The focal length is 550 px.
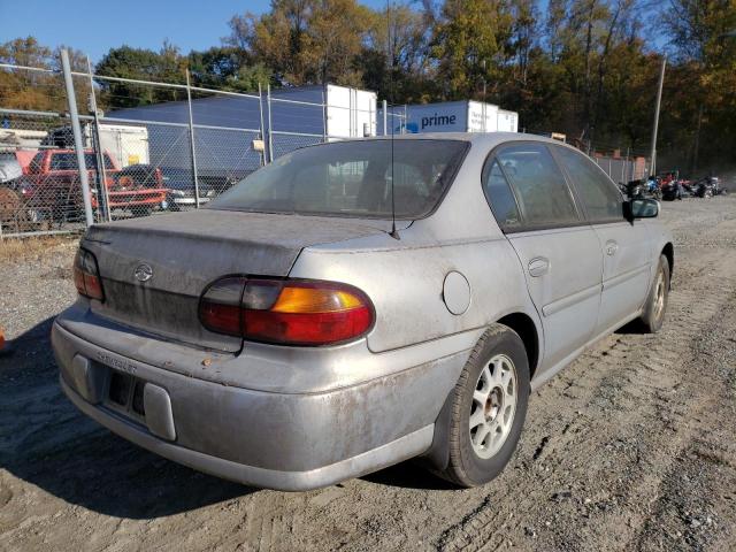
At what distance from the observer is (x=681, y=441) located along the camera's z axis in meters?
2.86

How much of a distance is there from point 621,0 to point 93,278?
4945 cm

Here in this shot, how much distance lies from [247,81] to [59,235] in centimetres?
3417

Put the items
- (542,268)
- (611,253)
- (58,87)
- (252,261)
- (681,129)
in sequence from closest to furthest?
(252,261), (542,268), (611,253), (58,87), (681,129)

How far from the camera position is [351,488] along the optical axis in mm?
2494

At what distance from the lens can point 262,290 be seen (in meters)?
1.85

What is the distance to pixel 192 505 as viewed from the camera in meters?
2.36

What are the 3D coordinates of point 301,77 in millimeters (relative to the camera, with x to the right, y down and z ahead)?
(-5705, -17114, 47219)

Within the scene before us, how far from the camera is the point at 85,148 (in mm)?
11602

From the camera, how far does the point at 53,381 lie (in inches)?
145

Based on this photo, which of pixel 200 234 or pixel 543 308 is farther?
pixel 543 308

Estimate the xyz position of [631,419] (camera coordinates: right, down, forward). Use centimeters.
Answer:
(150, 82, 312)

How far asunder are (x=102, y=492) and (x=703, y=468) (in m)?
2.78

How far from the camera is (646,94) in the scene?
139 feet

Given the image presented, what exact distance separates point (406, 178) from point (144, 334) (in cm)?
135

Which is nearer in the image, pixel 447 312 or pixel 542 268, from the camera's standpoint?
pixel 447 312

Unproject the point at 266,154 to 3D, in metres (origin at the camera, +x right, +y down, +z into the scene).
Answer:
(-2.45, -2.92, 13.16)

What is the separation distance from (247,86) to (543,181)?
40.6 m

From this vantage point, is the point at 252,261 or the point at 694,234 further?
the point at 694,234

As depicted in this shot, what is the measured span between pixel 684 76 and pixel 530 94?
11.7 meters

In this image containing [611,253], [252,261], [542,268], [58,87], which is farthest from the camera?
[58,87]

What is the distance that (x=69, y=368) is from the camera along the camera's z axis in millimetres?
2371

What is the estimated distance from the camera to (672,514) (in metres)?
2.27
